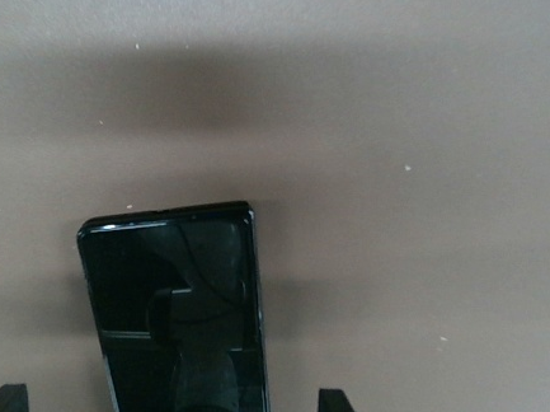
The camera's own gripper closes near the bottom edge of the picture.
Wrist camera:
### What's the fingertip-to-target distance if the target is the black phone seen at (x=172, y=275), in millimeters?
About 51 mm.

